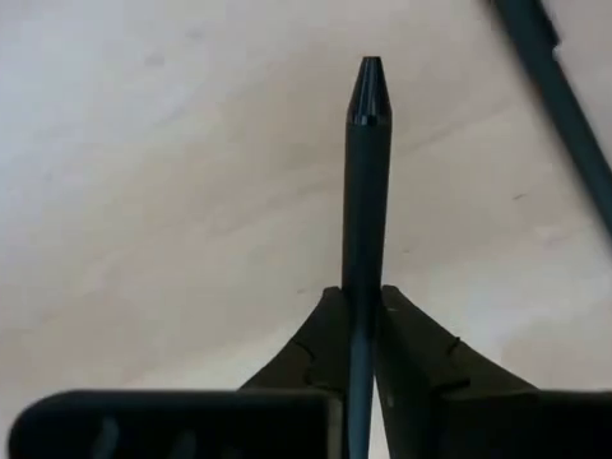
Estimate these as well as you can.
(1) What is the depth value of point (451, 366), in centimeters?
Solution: ~6.3 cm
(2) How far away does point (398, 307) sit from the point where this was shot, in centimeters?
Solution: ~8.7 cm
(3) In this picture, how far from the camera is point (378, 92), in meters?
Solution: ~0.084 m
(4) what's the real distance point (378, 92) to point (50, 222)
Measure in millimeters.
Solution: ~147 mm
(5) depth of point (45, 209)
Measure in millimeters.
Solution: ~165 mm
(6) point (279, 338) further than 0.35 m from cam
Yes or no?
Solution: No
